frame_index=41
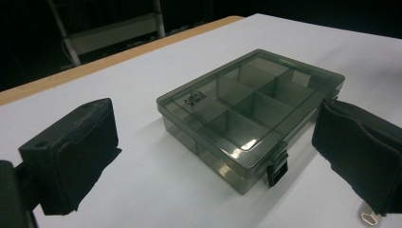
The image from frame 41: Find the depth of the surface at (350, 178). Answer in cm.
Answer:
About 6.7cm
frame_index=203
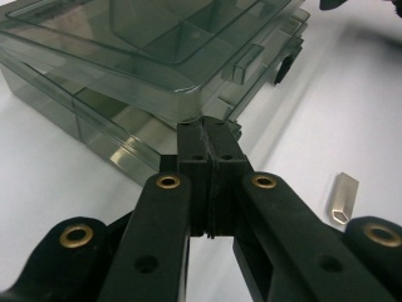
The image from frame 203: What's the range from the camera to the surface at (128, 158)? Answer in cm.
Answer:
About 13.6cm
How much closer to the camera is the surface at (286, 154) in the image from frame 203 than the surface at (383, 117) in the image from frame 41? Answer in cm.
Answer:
7.3cm
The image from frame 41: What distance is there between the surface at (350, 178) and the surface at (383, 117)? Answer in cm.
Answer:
About 27.1cm
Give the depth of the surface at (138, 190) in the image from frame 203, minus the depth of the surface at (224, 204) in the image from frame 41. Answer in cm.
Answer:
-3.5cm
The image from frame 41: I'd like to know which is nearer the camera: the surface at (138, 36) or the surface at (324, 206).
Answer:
The surface at (324, 206)
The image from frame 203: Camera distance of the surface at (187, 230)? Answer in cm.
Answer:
About 6.1cm
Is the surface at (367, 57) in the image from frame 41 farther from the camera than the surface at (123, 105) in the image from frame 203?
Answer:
Yes
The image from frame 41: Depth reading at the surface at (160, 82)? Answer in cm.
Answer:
About 35.4cm
